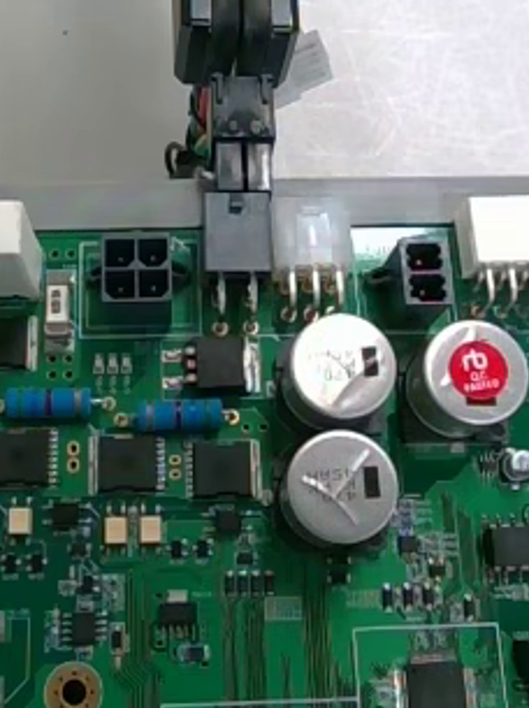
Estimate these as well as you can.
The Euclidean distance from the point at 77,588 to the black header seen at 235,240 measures 70 mm.
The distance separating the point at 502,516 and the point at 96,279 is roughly 89 mm.
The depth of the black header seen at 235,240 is 175 mm.
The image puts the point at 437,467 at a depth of 175 mm.
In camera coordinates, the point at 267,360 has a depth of 179 mm.
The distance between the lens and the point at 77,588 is 162 mm.
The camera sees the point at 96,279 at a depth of 180 mm.
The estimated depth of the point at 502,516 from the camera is 172 mm.
